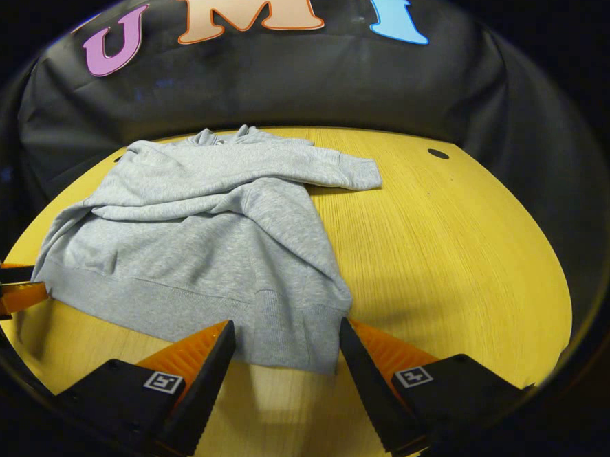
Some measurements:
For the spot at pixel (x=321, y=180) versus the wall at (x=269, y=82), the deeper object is the wall at (x=269, y=82).
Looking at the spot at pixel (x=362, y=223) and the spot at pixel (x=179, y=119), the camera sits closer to the spot at pixel (x=362, y=223).
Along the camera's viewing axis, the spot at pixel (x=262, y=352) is 12.0 cm out.
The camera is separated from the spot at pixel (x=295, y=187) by 23.6 cm.
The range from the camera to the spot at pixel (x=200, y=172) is 26.2 cm.
